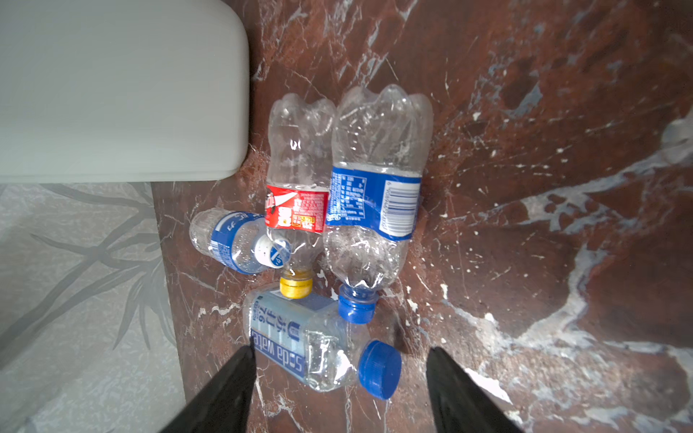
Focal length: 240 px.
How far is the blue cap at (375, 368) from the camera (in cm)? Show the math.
True size ~ 3.1 cm
Edges: (359, 363), (399, 376)
Size in pixels = sqrt((399 - 359)**2 + (376 - 363)**2) = 42 px
Depth = focal length * true size / size in pixels = 240 * 3.1 / 42 = 17.7 cm
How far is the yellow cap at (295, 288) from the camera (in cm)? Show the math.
True size ~ 2.8 cm
Edges: (279, 288), (311, 288)
Size in pixels = 311 - 279 = 32 px
Depth = focal length * true size / size in pixels = 240 * 2.8 / 32 = 21.0 cm
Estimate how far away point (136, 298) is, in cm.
64.5
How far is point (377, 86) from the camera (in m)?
0.197
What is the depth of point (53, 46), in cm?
17.6
